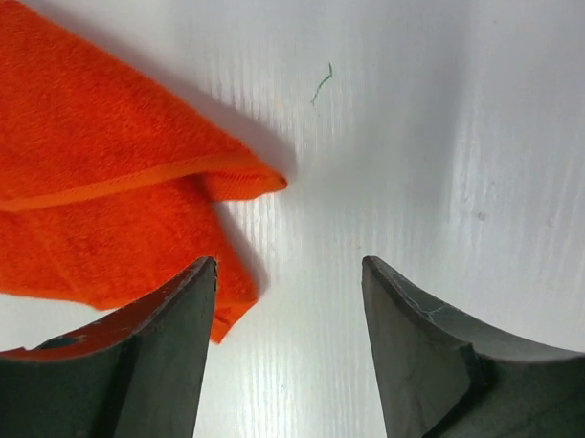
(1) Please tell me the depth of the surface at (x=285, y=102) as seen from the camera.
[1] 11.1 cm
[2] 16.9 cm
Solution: [2]
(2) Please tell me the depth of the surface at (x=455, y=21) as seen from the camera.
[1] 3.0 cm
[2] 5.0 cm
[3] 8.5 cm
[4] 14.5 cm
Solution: [4]
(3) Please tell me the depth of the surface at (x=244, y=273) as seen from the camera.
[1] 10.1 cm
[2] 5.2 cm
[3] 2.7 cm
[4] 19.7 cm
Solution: [4]
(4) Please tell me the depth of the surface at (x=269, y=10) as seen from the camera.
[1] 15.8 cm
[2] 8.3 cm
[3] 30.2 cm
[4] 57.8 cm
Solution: [1]
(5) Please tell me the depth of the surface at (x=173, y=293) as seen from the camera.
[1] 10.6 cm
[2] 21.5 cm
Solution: [1]
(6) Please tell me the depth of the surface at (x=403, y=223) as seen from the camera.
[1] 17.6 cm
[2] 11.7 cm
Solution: [1]
